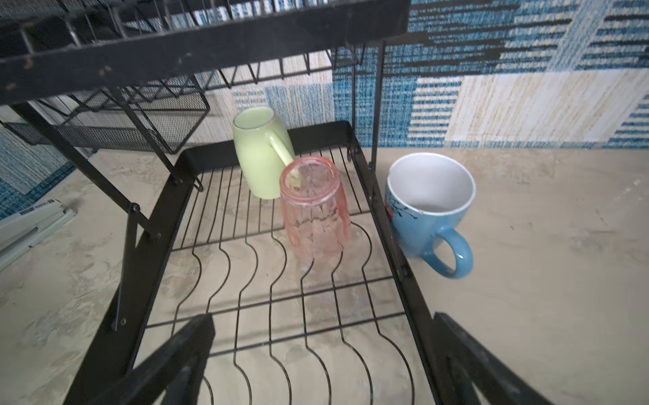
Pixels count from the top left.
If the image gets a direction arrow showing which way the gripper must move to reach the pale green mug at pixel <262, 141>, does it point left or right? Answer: left
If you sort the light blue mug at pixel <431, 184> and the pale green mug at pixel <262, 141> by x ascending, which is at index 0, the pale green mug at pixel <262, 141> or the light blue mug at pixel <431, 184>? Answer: the pale green mug
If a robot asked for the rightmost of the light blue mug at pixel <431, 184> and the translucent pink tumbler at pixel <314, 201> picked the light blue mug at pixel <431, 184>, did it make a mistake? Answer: no
